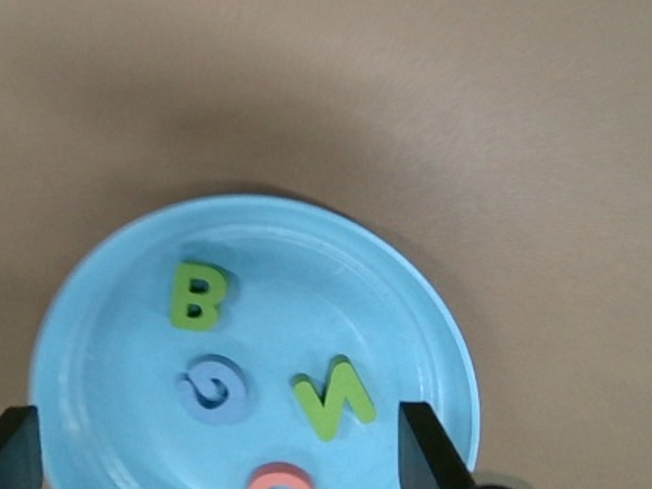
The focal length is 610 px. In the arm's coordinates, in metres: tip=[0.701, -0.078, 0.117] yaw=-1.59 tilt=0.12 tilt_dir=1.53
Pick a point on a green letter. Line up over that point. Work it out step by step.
Green letter: pixel (344, 387)
Spot straight below the gripper: (261, 298)
Offset right in the image ≈ 0.037 m
Offset up in the image ≈ -0.040 m
Image right, in the arm's axes = (cos(yaw), sin(yaw)) = (cos(-1.59), sin(-1.59)) = (-0.019, -1.000)
Image up, in the arm's axes = (-sin(yaw), cos(yaw)) = (1.000, -0.019)
Move = offset right · image right + offset up · image up = 0.037 · (-0.019, -1.000) + (-0.040) · (1.000, -0.019) = (-0.041, -0.036) m
New position = tip + move = (0.701, -0.078) + (-0.041, -0.036) = (0.660, -0.114) m
Length of the move = √((-0.041)² + (-0.036)²) = 0.055 m
Lined up before the move (within 0.02 m)? 0.055 ≥ 0.02, so no
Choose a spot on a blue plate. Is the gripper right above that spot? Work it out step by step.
Blue plate: pixel (152, 477)
Spot straight below the gripper: (261, 298)
Offset right in the image ≈ -0.053 m
Offset up in the image ≈ -0.089 m
Image right, in the arm's axes = (cos(yaw), sin(yaw)) = (cos(-1.59), sin(-1.59)) = (-0.019, -1.000)
Image up, in the arm's axes = (-sin(yaw), cos(yaw)) = (1.000, -0.019)
Move = offset right · image right + offset up · image up = -0.053 · (-0.019, -1.000) + (-0.089) · (1.000, -0.019) = (-0.088, 0.055) m
New position = tip + move = (0.701, -0.078) + (-0.088, 0.055) = (0.613, -0.023) m
Length of the move = √((-0.088)² + 0.055²) = 0.104 m
Lined up (within 0.02 m)? 0.104 ≥ 0.02, so no
